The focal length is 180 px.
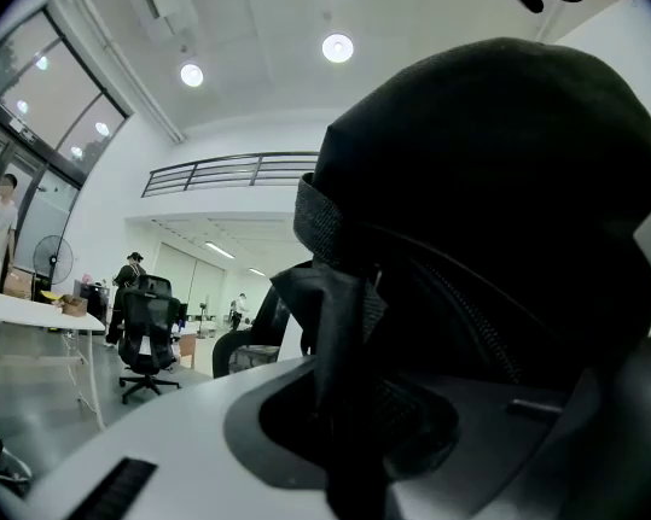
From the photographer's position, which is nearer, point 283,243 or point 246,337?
point 246,337

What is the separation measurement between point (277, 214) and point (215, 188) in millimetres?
1198

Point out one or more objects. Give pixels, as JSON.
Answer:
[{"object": "dark strap", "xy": [338, 322]}]

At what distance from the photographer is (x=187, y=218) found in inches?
108.67

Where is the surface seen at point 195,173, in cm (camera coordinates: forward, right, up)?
(298.8, -256.2, 172.1)

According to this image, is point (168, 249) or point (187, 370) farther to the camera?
point (168, 249)

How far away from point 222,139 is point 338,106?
8.456 ft

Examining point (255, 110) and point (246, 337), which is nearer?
point (246, 337)

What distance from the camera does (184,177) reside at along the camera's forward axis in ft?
9.68

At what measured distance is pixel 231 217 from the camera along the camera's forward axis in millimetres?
2756

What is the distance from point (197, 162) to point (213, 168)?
1.604 ft

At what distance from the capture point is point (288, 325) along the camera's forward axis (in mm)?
425

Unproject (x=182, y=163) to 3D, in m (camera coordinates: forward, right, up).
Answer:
(3.063, -3.007, 2.055)

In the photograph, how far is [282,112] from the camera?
3.30 m

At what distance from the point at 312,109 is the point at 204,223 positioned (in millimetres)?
3322

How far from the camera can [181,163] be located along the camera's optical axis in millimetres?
3039

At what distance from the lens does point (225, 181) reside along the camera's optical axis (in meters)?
2.91

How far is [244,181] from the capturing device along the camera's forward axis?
9.510 ft
